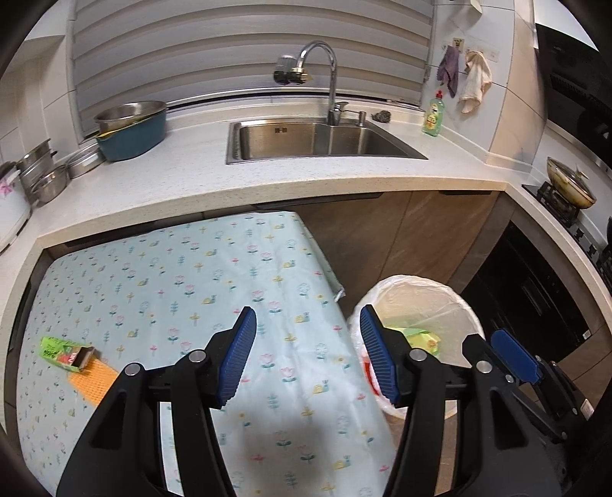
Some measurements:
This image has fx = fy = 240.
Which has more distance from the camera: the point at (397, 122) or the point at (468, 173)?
The point at (397, 122).

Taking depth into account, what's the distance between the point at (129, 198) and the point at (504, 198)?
47.0 inches.

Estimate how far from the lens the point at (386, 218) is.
23.8 inches.

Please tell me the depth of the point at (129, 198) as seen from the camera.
15.4 inches.

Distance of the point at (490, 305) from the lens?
31.8 inches.

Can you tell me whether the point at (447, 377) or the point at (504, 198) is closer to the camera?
The point at (447, 377).

